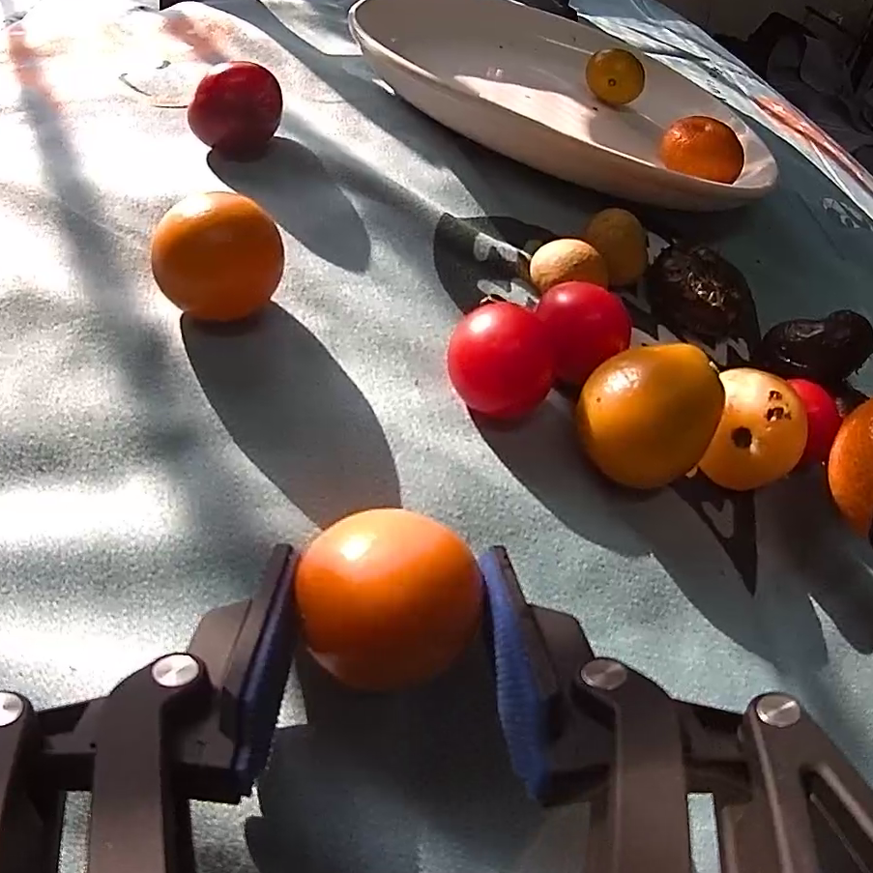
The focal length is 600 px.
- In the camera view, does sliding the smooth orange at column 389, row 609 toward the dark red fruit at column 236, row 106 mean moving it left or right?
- Left.
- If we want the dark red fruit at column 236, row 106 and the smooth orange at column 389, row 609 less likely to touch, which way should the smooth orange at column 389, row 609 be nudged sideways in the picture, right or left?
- Right.
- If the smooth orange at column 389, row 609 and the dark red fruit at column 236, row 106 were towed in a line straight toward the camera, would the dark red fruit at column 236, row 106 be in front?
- No.
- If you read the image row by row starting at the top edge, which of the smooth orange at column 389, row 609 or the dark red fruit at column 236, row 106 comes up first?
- The dark red fruit.
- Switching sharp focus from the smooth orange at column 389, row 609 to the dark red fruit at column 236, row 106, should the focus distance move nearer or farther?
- Farther.
